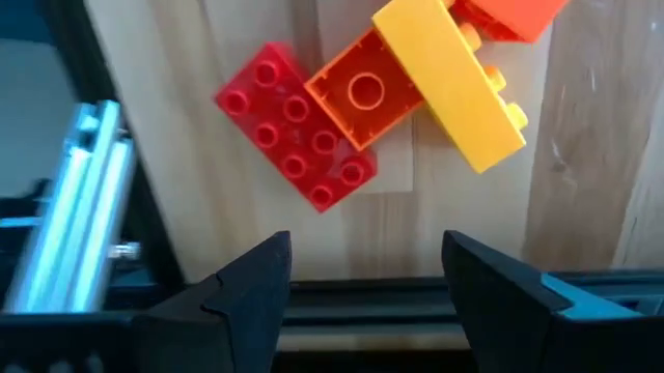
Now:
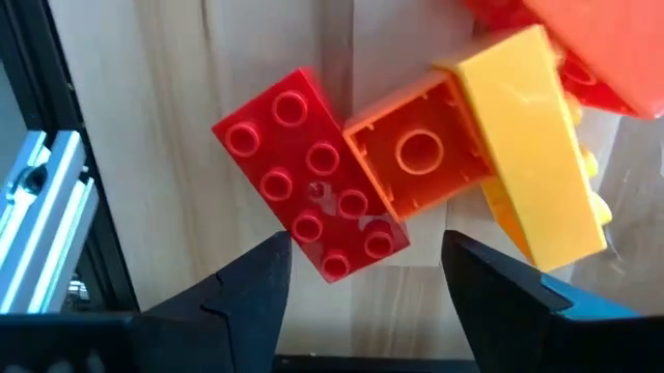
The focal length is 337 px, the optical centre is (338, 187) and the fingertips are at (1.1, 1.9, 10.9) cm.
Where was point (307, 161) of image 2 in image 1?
[285, 112]
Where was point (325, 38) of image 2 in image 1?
[296, 10]
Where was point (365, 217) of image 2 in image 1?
[336, 151]
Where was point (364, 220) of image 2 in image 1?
[336, 153]
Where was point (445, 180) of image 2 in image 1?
[391, 111]
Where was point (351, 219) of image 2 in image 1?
[325, 154]
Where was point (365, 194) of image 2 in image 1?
[332, 132]
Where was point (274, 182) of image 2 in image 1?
[263, 133]
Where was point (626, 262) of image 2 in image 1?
[575, 172]
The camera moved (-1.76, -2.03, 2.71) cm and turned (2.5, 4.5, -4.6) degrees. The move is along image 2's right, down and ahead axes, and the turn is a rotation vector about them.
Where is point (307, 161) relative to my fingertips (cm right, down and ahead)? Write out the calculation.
In image 1: (285, 112)
Lens distortion: small
Corrected for the turn = (285, 112) rotated by (-2.5, -4.5, 4.6) degrees = (264, 121)
Disparity in x = 264 - 307 = -43 px
Pixels from centre = 264 - 338 = -74 px
Depth = (focal length * move right - pixels from centre * move ahead) / disparity = (337 * (-1.76) - (-74) * 2.71) / (-43) = (-593.12 - (-200.54)) / (-43) = -392.58 / (-43) = 9.1 cm
Right of the camera = (x - centre x) * depth / focal length = (307 - 338) * 9.1 / 337 = -0.8 cm
Down from the camera = (y - centre y) * depth / focal length = (161 - 187) * 9.1 / 337 = -0.7 cm
From the fingertips = (right, down, depth) - fingertips = (-0.8, -0.7, 9.1) - (1.1, 1.9, 10.9) = (-1.9, -2.6, -1.8) cm
Between the fingers? no
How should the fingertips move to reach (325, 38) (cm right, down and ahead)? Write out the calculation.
In image 1: (296, 10)
Lens distortion: small
Corrected for the turn = (296, 10) rotated by (-2.5, -4.5, 4.6) degrees = (284, 23)
Disparity in x = 284 - 325 = -41 px
Pixels from centre = 284 - 338 = -54 px
Depth = (focal length * move right - pixels from centre * move ahead) / disparity = (337 * (-1.76) - (-54) * 2.71) / (-41) = (-593.12 - (-146.34)) / (-41) = -446.78 / (-41) = 10.9 cm
Right of the camera = (x - centre x) * depth / focal length = (325 - 338) * 10.9 / 337 = -0.4 cm
Down from the camera = (y - centre y) * depth / focal length = (38 - 187) * 10.9 / 337 = -4.8 cm
From the fingertips = (right, down, depth) - fingertips = (-0.4, -4.8, 10.9) - (1.1, 1.9, 10.9) = (-1.5, -6.7, 0.0) cm
Between the fingers? no
